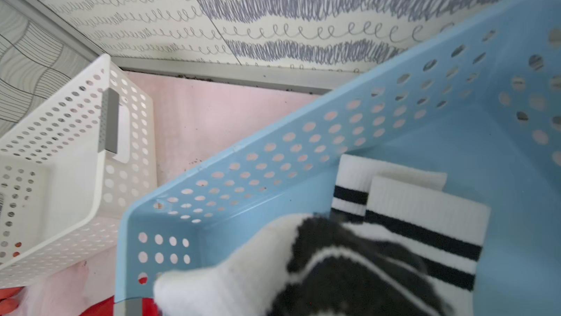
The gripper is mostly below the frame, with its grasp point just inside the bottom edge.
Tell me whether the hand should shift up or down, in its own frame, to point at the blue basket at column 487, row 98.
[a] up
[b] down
[a]
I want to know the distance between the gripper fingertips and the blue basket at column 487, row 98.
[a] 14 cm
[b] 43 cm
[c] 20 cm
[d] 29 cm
[c]
